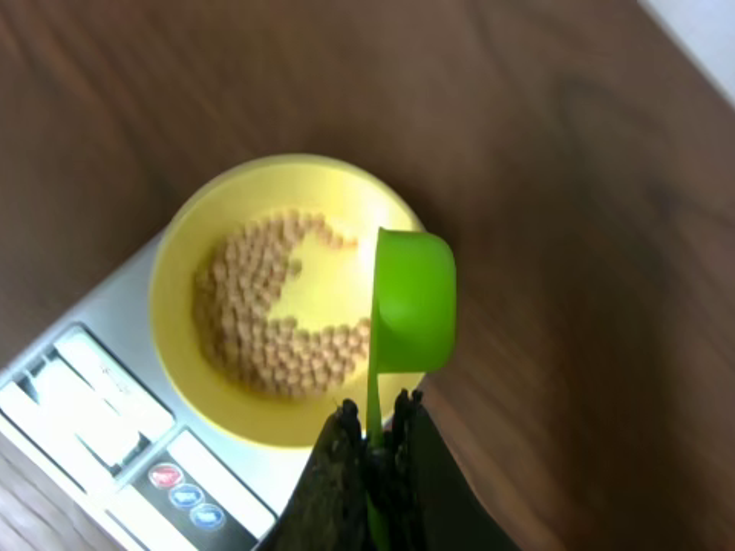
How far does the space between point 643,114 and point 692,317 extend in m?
0.15

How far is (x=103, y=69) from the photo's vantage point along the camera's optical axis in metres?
0.27

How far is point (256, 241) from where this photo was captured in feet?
0.78

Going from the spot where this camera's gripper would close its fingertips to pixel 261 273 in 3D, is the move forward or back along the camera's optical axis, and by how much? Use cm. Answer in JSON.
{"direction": "forward", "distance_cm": 14.2}

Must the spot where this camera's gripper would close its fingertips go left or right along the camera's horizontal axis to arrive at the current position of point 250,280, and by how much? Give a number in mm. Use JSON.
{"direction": "left", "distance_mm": 54}

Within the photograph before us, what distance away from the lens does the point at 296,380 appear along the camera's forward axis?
23.6cm

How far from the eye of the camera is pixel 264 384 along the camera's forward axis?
232 millimetres

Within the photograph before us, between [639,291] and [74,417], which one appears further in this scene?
[639,291]

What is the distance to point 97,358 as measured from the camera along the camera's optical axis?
9.37 inches

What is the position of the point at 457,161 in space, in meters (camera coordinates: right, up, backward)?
(0.057, 0.073, -0.318)

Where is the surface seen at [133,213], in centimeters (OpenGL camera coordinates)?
(-12.7, 3.4, -26.8)

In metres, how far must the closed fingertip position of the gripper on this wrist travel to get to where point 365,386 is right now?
0.14

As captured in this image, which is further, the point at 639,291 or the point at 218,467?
the point at 639,291

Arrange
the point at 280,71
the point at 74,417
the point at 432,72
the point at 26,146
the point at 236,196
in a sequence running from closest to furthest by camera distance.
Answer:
the point at 236,196 → the point at 74,417 → the point at 26,146 → the point at 280,71 → the point at 432,72

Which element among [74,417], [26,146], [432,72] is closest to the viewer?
[74,417]

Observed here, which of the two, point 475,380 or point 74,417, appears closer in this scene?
point 74,417

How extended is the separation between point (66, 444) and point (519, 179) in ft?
0.98

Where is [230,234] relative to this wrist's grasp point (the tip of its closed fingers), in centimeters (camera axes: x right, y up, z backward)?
(-6.4, 5.4, -13.9)

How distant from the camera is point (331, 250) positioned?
248mm

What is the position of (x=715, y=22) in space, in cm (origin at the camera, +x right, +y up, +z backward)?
(24.4, 17.8, -34.6)

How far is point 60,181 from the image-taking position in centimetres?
26.1

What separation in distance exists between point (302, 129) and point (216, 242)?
0.335ft

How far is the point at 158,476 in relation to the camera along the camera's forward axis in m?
0.24

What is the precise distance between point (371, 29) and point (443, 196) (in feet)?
0.38

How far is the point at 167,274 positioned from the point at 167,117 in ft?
0.41

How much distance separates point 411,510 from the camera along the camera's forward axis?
0.206 feet

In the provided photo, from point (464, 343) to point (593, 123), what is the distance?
183mm
